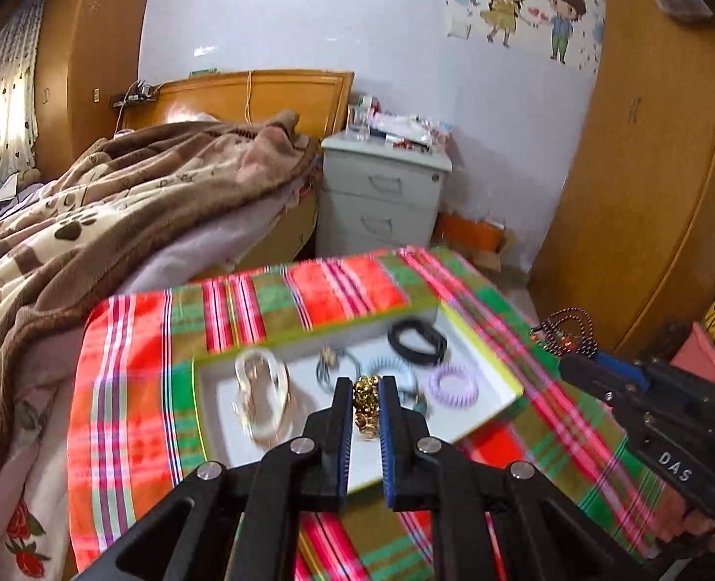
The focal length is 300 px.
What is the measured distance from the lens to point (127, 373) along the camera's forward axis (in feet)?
0.771

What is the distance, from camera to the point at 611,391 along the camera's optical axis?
11.2 centimetres

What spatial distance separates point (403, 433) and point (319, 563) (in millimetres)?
164

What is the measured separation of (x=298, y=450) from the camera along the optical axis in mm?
74

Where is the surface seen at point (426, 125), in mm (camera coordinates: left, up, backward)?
(-264, 651, -1049)

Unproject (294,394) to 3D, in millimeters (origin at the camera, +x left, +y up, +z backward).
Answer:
(57, -92, -255)

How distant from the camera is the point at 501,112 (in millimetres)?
1057

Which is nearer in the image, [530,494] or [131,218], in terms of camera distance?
[530,494]

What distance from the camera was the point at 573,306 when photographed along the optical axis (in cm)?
94.4

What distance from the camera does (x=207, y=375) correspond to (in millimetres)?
251

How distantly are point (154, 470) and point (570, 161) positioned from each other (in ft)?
5.424

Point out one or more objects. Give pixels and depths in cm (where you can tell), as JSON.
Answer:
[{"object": "gold chain", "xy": [365, 402]}, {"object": "tray", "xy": [487, 363], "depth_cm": 29.7}]

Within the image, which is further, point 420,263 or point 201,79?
point 201,79

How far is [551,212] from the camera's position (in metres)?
1.227

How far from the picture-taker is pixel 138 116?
126.0 cm

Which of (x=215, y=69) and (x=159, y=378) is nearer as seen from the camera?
(x=159, y=378)

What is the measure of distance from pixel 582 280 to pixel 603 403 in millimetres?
827

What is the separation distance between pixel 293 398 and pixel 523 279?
1527 millimetres
